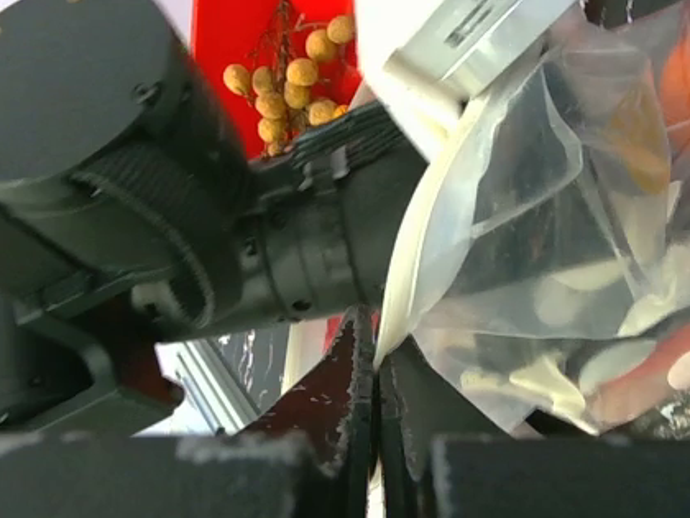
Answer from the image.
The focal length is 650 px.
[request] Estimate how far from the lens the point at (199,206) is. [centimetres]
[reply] 16.3 cm
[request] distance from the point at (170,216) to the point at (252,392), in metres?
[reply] 0.565 m
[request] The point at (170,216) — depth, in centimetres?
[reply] 15.5 cm
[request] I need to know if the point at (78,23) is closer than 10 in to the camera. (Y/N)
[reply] Y
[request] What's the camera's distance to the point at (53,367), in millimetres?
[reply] 188 mm
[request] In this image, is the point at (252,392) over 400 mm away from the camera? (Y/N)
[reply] Y
